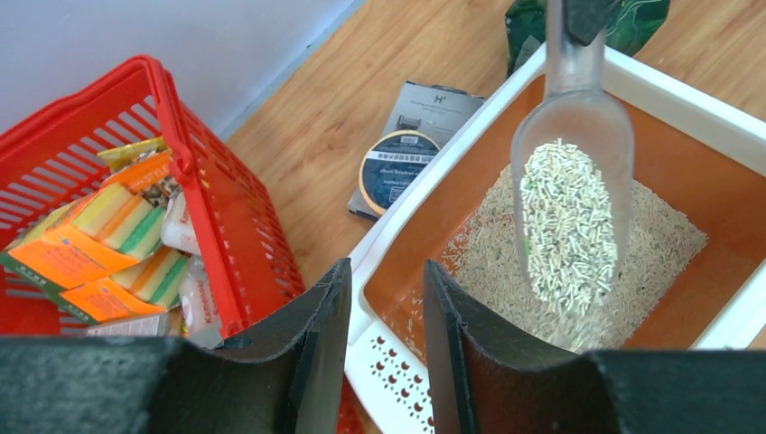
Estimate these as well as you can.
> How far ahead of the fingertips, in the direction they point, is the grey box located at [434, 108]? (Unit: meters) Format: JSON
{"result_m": 0.35}
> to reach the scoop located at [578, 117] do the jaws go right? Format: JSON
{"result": true}
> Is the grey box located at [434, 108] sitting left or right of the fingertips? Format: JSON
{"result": "right"}
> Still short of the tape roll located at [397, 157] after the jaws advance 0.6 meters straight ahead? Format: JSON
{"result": false}
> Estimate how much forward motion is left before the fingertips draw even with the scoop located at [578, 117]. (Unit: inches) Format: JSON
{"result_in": 3}
